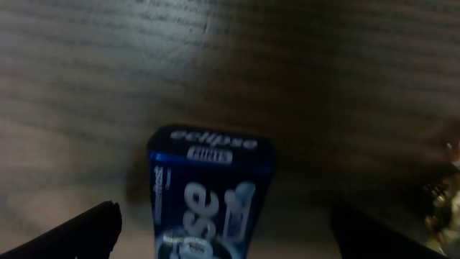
How far should you strafe to line up with the gold candy at (439, 205)? Tell me briefly. Answer: Approximately 77 millimetres right.
How far is the gold candy at (439, 205) from where the picture was taken? Tell me briefly. Answer: Roughly 86 millimetres from the viewpoint.
